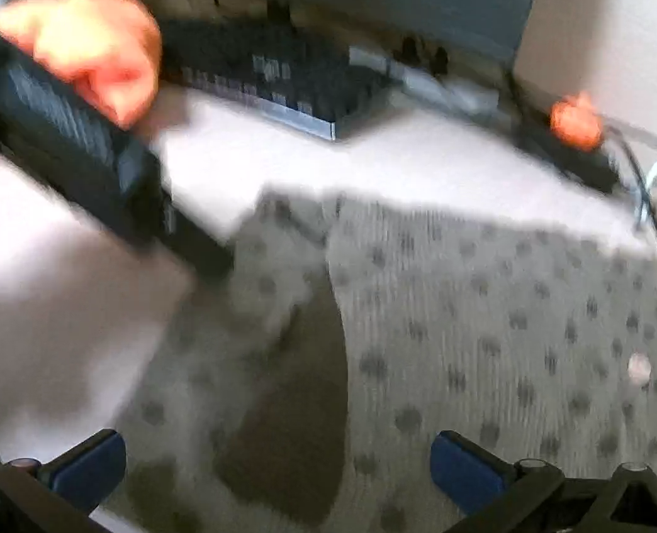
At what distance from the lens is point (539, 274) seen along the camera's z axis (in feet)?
0.702

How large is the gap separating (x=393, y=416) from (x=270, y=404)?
4.4cm

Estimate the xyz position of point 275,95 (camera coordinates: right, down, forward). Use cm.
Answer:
(-4.3, -15.2, 39.3)

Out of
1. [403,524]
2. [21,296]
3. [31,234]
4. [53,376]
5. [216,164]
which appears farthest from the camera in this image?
[216,164]

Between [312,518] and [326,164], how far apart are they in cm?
26.9

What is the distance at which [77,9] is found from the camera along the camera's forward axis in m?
0.333

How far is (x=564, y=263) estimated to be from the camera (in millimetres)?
224

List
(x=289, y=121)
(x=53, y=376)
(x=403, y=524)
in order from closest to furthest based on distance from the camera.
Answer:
(x=403, y=524) → (x=53, y=376) → (x=289, y=121)

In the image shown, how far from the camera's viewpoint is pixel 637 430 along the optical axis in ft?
0.535

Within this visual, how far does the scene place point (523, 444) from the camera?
0.154 metres

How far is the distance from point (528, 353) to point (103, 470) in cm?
16.3

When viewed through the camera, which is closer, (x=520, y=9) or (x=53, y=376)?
(x=53, y=376)

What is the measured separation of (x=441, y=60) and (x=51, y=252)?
18.20 inches

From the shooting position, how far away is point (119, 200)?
0.118 metres

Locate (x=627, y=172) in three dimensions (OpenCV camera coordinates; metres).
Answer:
(0.323, -0.109, 0.423)

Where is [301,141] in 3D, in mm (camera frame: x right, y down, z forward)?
(-21, -103, 377)

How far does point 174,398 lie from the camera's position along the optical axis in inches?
6.51

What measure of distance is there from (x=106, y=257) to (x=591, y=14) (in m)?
0.513

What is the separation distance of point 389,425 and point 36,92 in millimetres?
152

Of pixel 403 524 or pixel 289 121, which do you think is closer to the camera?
pixel 403 524

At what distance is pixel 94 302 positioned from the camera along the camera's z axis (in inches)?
8.32

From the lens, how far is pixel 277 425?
0.506ft

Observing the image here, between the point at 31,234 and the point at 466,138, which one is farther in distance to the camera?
the point at 466,138
